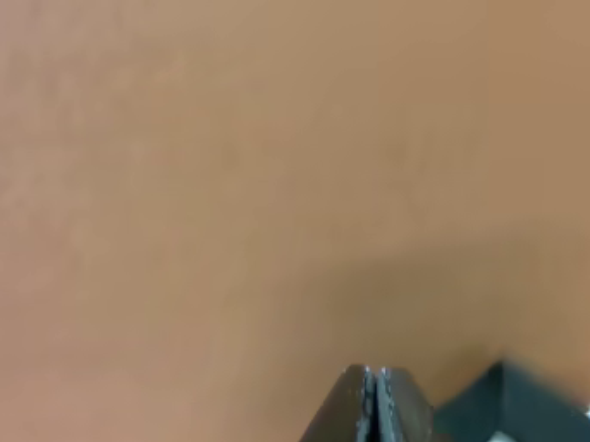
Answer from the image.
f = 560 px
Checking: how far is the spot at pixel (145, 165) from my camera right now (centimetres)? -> 26.9 cm
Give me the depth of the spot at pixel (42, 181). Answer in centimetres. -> 26.6 cm
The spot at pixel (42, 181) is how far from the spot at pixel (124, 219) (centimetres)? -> 4.0 cm
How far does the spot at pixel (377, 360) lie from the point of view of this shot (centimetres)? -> 38.2 cm
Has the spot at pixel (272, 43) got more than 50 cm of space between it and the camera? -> nope
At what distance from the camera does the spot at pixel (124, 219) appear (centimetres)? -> 28.5 cm
